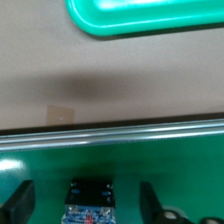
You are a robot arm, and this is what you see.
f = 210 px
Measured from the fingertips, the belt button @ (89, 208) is 0.5in away.
